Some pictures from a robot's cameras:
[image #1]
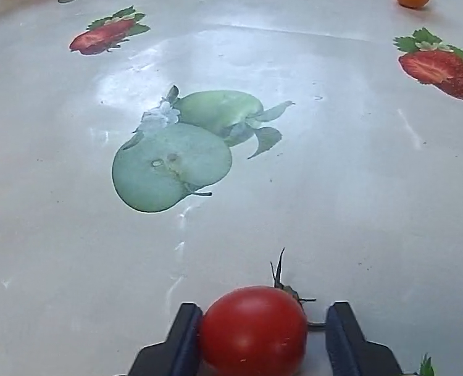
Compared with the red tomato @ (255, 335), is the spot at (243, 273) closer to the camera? No.
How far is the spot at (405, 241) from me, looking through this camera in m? 0.141 m.
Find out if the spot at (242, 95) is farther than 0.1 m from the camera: Yes.
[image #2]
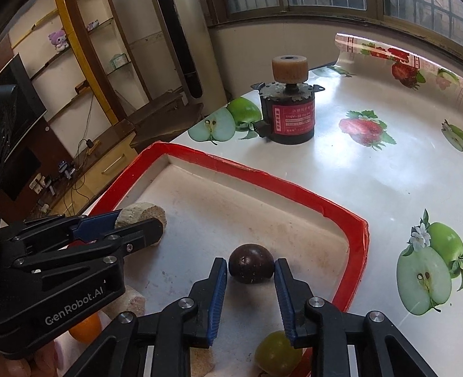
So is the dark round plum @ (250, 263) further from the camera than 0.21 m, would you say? No.
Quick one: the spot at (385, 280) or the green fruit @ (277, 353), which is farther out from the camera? The spot at (385, 280).
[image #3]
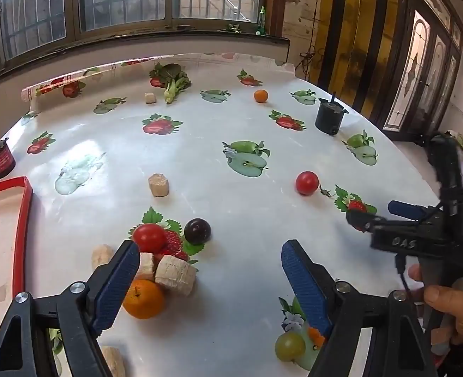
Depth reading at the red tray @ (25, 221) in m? 0.177 m.
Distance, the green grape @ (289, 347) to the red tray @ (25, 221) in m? 0.319 m.
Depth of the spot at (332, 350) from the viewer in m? 0.048 m.
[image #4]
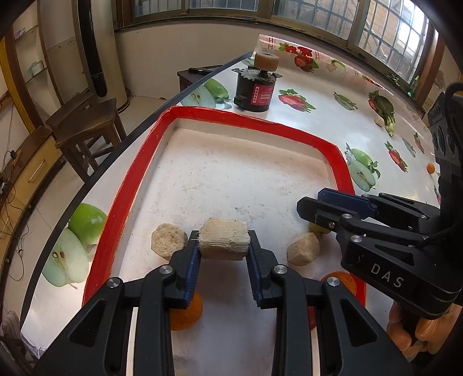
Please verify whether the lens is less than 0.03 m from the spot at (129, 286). No.
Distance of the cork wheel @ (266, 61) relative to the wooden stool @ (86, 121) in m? 0.944 m.
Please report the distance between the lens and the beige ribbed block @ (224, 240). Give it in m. 0.104 m.
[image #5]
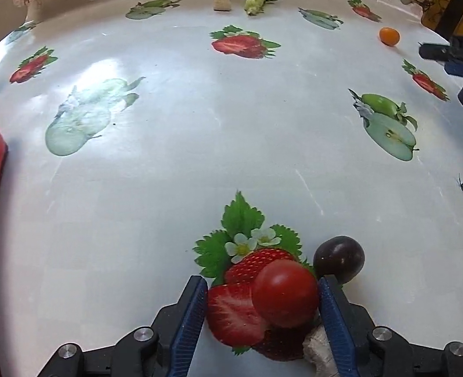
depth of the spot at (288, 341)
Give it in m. 0.116 m.
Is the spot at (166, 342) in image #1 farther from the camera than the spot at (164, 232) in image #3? No.
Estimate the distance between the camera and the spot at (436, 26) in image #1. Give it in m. 0.261 m.
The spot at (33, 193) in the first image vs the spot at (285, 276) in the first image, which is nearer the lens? The spot at (285, 276) in the first image.
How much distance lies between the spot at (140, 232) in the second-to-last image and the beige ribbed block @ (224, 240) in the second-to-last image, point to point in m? 0.076 m.
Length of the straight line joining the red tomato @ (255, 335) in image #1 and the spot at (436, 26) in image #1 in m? 0.287 m.
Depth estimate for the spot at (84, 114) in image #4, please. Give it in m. 0.734 m.
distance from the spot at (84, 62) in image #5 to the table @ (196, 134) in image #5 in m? 0.185 m.
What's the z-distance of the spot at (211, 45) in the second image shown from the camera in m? 1.485 m.
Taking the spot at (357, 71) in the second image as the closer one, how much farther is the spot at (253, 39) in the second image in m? 0.987 m.
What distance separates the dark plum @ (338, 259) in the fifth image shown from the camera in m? 0.121 m.
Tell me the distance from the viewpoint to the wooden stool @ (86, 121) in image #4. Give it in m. 0.691 m.
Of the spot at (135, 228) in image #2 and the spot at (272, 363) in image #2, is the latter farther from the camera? No.
